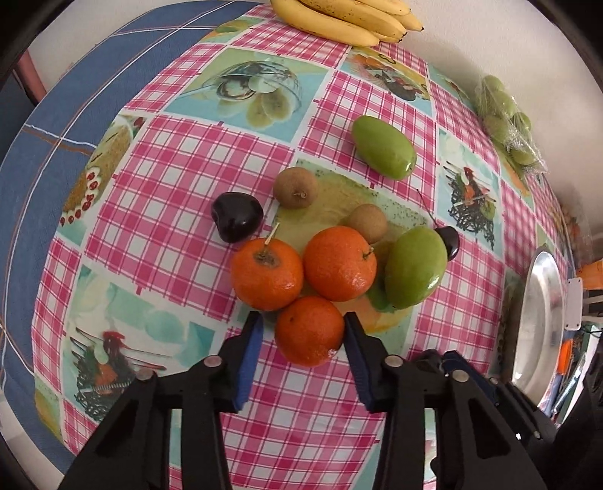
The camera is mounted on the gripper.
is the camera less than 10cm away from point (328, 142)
no

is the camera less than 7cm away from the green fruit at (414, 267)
no

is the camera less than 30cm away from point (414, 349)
yes

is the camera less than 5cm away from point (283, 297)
no

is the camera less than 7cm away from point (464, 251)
no

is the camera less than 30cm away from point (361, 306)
yes

